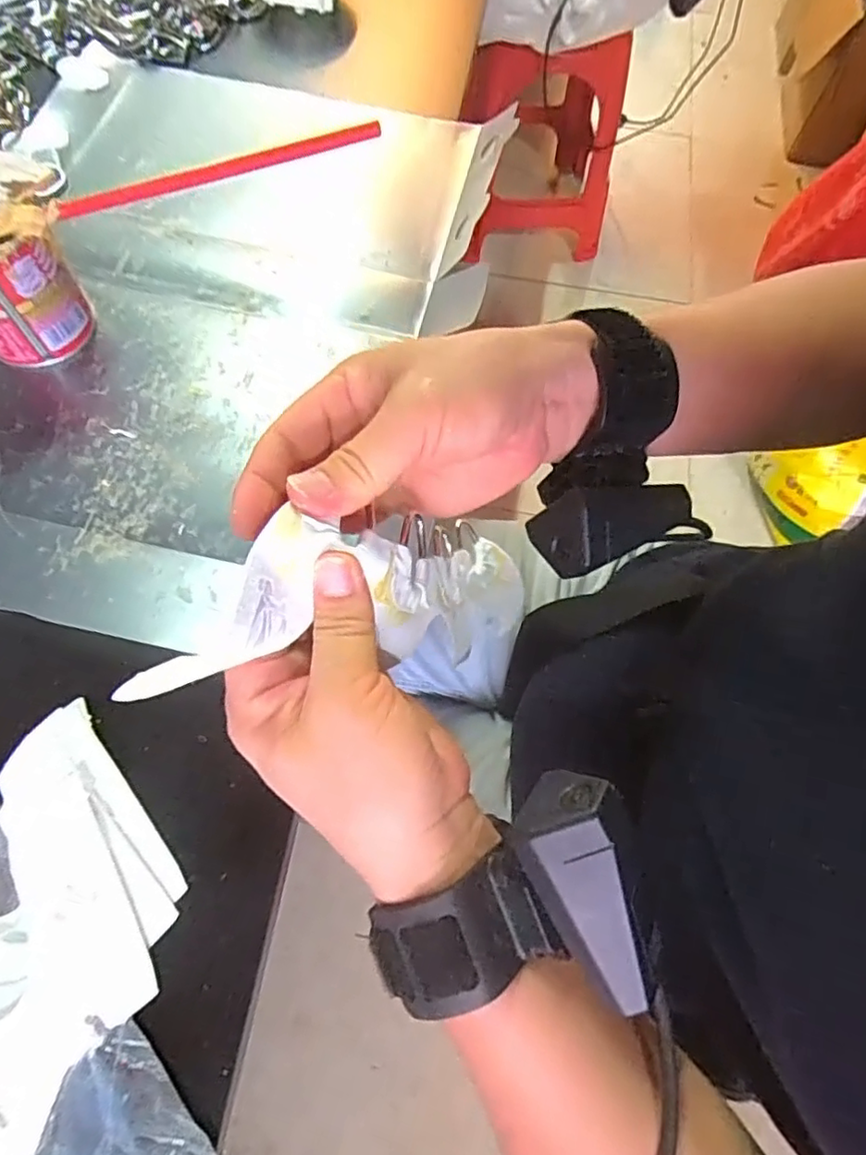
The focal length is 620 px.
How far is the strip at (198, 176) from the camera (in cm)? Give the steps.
Edge pixels: (56, 213), (381, 131)
Real size: about 15.0 cm
Size in pixels = sqrt((381 - 56)^2 + (213 - 131)^2) = 335 px
Depth = focal length * real size / size in pixels = 620 * 15.0 / 335 = 27.8 cm
